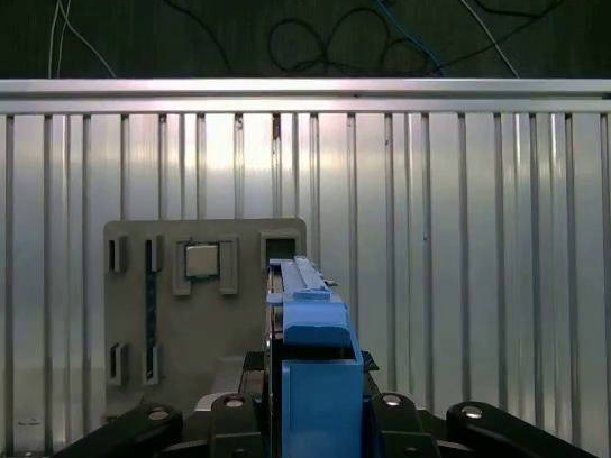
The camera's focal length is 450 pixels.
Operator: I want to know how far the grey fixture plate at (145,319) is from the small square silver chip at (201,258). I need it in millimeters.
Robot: Roughly 85 millimeters.
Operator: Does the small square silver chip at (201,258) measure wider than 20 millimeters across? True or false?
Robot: true
